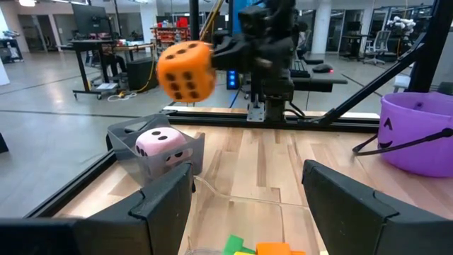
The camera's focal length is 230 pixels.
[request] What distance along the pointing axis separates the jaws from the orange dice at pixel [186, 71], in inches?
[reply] About 11 in, forward only.
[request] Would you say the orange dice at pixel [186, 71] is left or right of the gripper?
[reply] For the orange dice at pixel [186, 71], it's left.
